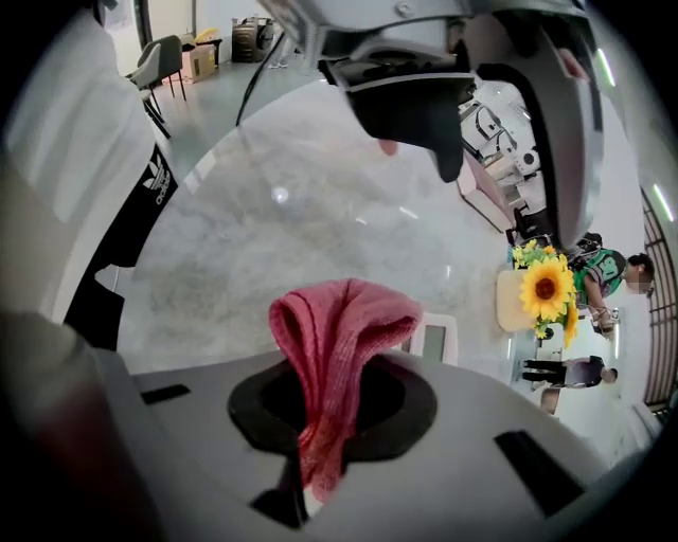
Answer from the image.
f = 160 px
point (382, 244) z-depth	174 mm
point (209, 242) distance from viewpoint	116 mm
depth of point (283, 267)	134 mm
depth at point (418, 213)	209 mm
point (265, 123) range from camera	164 mm
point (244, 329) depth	112 mm
